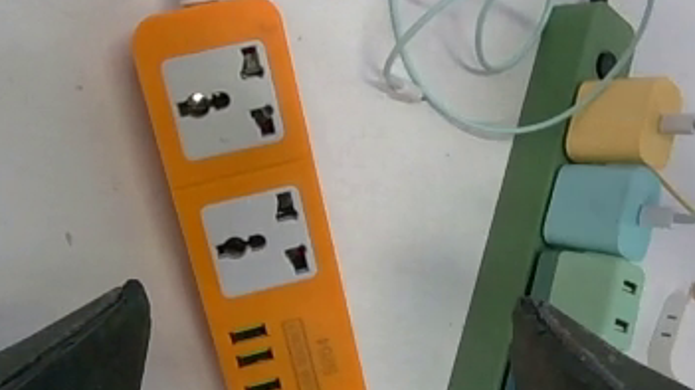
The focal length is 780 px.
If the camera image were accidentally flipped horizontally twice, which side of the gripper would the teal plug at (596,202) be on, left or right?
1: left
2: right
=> 2: right
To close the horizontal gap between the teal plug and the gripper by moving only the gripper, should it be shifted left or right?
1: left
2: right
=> 2: right
